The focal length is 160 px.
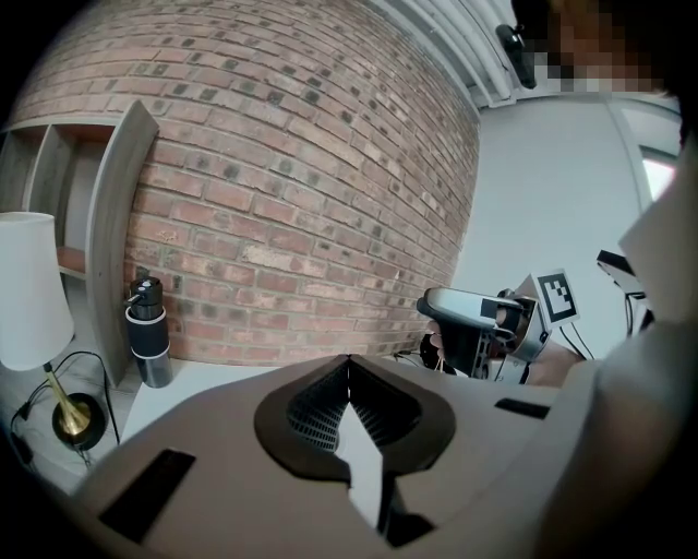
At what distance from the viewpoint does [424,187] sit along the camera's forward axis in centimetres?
61.4

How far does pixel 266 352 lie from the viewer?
1.501 ft

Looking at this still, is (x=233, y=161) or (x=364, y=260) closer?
(x=233, y=161)

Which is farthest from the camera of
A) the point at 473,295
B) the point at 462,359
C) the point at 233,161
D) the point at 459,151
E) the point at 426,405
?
the point at 459,151

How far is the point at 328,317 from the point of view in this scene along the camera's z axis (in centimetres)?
53.9

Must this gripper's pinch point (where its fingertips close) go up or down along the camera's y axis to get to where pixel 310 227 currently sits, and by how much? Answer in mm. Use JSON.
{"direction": "up", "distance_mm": 188}

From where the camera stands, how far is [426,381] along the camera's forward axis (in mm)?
70

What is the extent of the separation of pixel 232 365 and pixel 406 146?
37.99 inches

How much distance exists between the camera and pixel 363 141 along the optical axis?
43.2 centimetres

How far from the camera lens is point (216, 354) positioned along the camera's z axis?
0.378 m

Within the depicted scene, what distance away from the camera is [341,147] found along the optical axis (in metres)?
0.408

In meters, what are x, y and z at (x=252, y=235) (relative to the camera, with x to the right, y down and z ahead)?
(-0.229, -0.102, 0.363)

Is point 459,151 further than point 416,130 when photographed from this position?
Yes

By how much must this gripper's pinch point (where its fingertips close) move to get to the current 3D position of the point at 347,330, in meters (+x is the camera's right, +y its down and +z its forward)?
(-0.006, 0.144, 0.487)

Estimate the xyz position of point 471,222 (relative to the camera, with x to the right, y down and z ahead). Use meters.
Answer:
(0.805, -0.357, 0.889)

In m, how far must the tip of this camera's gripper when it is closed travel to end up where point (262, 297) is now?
0.384

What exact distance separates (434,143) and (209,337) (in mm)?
1130

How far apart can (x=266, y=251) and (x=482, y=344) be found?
18.13 inches

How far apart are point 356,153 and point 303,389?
567 mm

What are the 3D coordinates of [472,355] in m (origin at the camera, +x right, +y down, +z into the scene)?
(0.159, 0.099, 0.168)

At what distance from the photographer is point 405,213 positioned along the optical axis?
1.943 feet

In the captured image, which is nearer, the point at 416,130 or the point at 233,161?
the point at 233,161

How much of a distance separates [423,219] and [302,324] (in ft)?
2.092

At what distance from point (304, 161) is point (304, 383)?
0.475 m

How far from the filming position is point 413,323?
83.0 centimetres

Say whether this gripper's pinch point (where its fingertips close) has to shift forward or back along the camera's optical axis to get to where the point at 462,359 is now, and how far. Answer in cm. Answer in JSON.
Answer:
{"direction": "forward", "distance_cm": 6.6}

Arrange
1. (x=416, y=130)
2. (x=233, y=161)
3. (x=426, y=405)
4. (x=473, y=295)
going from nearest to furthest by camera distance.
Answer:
1. (x=426, y=405)
2. (x=473, y=295)
3. (x=233, y=161)
4. (x=416, y=130)
